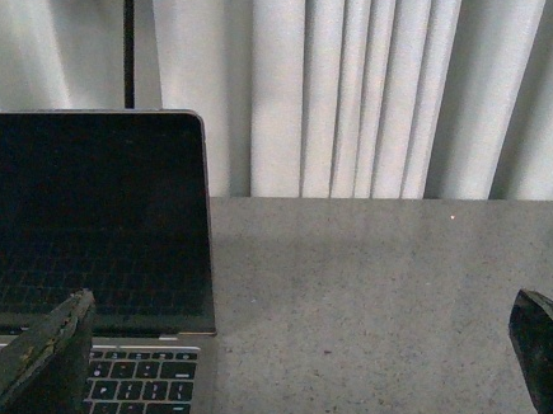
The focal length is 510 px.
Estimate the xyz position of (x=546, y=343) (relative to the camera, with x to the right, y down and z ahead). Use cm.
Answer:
(4.8, 2.4, 9.3)

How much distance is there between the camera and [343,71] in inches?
21.00

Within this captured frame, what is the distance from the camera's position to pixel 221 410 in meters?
0.37

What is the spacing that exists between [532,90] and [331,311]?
359 millimetres

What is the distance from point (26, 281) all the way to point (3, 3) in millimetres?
334

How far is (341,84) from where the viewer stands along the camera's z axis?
1.779ft

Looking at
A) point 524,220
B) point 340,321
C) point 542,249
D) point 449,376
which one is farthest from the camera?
point 524,220

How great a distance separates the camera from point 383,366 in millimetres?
411

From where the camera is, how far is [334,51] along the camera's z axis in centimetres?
51.6

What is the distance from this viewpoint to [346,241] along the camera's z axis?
1.808 ft

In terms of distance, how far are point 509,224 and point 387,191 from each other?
14.2 centimetres

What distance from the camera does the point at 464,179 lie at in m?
0.63

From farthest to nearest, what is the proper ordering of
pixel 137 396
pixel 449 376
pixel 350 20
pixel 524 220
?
1. pixel 524 220
2. pixel 350 20
3. pixel 449 376
4. pixel 137 396

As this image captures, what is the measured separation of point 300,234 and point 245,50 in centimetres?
21.2

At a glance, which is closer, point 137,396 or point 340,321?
point 137,396

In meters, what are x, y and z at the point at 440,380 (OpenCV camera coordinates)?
(0.127, 0.135, 0.401)

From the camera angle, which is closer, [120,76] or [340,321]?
[340,321]

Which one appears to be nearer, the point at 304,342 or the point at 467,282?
the point at 304,342

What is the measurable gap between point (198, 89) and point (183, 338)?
0.27 m

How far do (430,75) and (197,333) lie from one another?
35.5cm

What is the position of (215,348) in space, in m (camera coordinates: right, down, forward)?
(-0.050, 0.115, 0.413)

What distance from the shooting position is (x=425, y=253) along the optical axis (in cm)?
53.8

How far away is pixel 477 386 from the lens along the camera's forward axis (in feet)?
1.30
